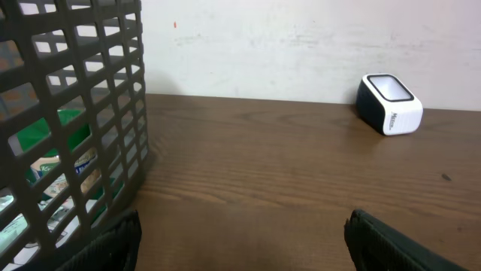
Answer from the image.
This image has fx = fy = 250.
Question for the scene: gripper goes 0.06 metres ahead in its facing direction — is the green lid still beyond it?
yes
The gripper must shift which way to line up with the green lid, left or right?
left
